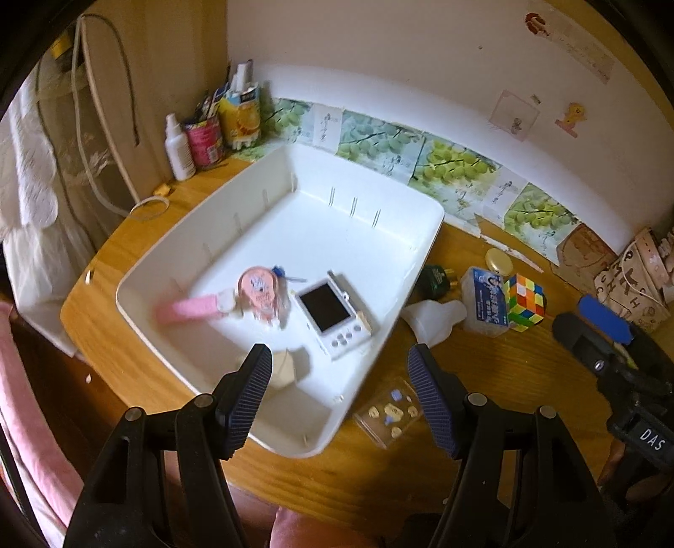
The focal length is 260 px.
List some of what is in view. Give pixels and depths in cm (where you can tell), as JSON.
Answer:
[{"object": "gold-lidded jar", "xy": [498, 261], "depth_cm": 35.8}, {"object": "pink round case", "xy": [261, 293], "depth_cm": 28.3}, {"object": "clear plastic case", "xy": [389, 414]}, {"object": "patterned bag", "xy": [631, 278]}, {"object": "white bin", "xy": [422, 236]}, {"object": "white bottle", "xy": [180, 153], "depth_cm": 35.7}]

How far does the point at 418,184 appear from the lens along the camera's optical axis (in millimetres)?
454

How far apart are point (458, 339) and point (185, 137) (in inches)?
21.13

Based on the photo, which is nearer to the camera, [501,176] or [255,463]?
[255,463]

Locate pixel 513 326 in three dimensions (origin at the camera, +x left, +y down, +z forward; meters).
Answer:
(-0.252, 0.063, 0.305)

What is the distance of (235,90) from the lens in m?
0.358

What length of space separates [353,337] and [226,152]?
453mm

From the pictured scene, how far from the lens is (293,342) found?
0.904ft

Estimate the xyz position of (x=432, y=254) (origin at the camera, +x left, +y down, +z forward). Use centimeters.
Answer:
(-14.1, -4.1, 36.6)

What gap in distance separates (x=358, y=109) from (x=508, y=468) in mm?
602

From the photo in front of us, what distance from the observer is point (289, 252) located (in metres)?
0.337

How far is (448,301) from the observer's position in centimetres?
32.4

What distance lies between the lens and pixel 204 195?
0.387 metres

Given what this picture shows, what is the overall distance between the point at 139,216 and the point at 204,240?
0.209 metres

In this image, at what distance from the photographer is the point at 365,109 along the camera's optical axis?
0.388 meters

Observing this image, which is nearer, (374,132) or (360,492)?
(360,492)

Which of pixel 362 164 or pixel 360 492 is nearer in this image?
pixel 360 492

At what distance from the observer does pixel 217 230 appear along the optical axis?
0.298m
